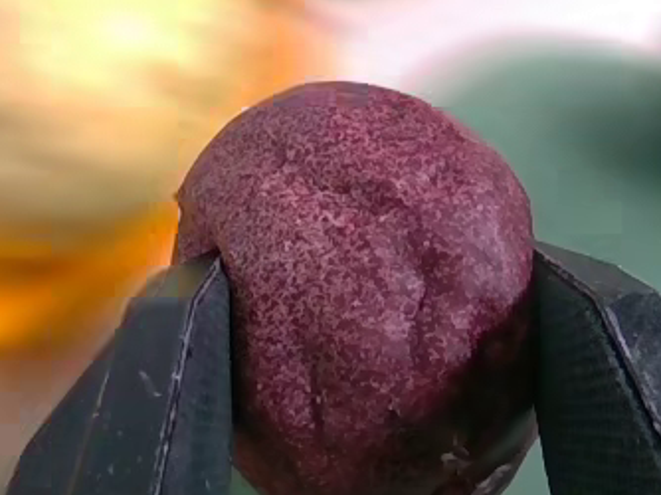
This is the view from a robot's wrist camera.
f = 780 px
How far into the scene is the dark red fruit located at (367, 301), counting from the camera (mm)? 89 mm
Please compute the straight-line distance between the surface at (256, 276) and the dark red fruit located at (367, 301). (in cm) 1.4 cm
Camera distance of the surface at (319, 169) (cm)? 9.7 cm
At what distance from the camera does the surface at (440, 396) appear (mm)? 90 mm
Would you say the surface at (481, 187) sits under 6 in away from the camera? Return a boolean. true
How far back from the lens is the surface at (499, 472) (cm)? 9.8 cm
